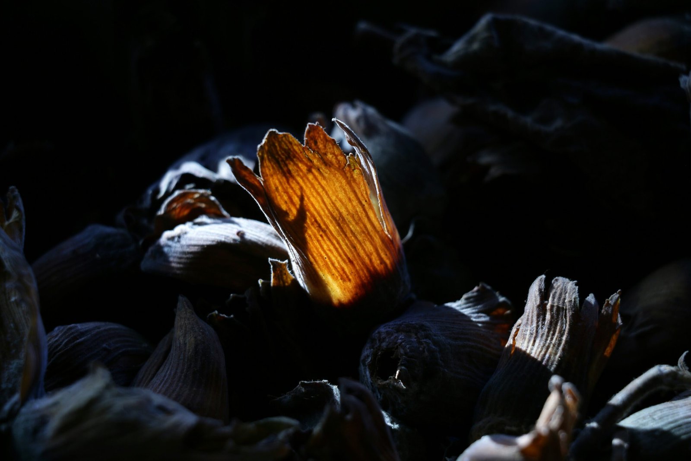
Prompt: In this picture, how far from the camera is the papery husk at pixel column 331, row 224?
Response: approximately 5.3in

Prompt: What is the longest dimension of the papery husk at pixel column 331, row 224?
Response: approximately 1.3in

